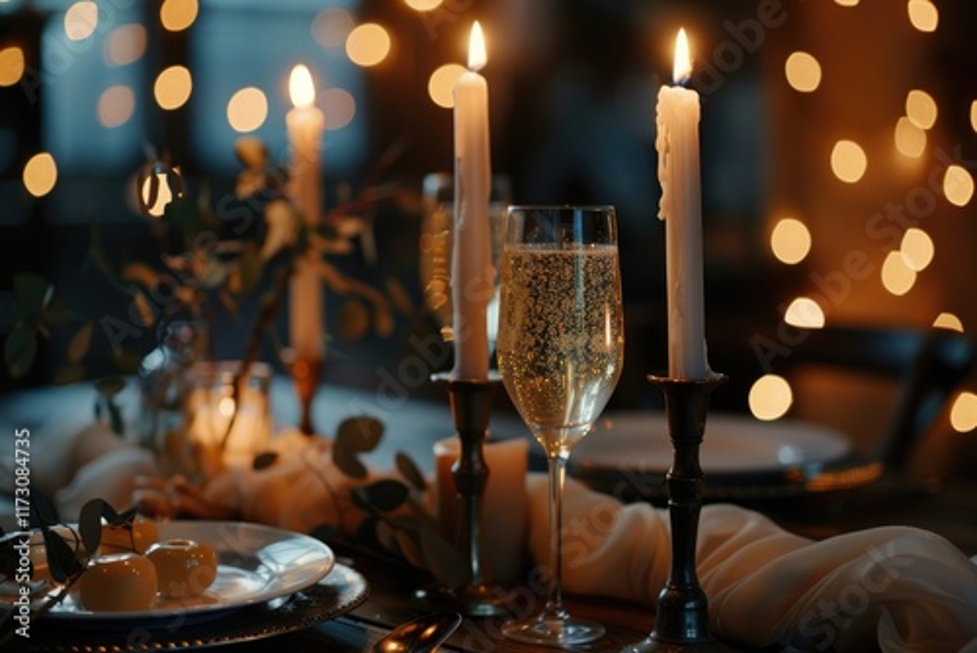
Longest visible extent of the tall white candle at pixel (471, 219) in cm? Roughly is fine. 19
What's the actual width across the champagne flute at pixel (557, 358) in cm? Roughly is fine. 6
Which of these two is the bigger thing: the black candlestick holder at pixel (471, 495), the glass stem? black candlestick holder
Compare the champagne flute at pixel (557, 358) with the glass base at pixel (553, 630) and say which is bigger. champagne flute
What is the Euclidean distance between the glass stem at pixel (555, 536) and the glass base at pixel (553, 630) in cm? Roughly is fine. 5
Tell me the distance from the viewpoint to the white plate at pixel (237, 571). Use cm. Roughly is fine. 117
